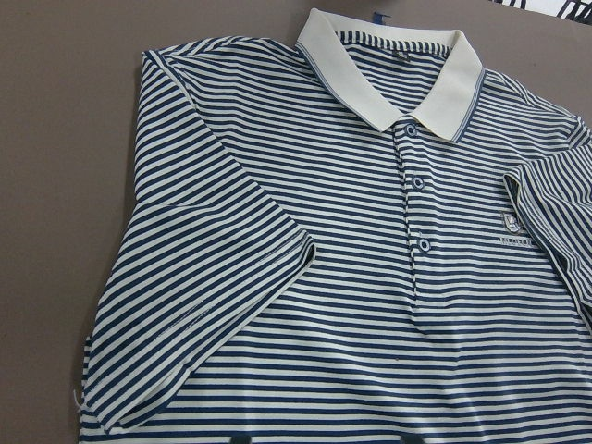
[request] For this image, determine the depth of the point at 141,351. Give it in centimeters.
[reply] Approximately 24.3 centimeters.
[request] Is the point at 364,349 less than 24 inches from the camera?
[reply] Yes.
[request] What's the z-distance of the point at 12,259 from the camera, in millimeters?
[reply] The point at 12,259 sits about 246 millimeters away.
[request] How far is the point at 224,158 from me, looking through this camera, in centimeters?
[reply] I'd estimate 30.2 centimeters.
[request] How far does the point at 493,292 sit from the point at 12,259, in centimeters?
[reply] Looks like 32.9 centimeters.
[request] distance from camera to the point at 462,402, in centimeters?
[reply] 29.5 centimeters.
